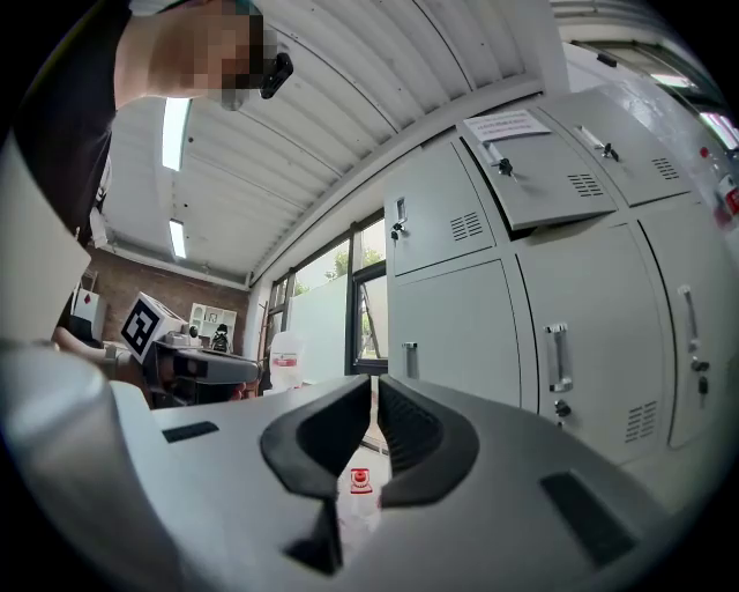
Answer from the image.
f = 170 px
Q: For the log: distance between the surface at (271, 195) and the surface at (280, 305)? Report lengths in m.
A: approximately 2.09 meters
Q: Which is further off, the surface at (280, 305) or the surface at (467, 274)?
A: the surface at (280, 305)
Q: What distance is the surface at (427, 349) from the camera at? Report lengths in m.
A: approximately 0.37 meters
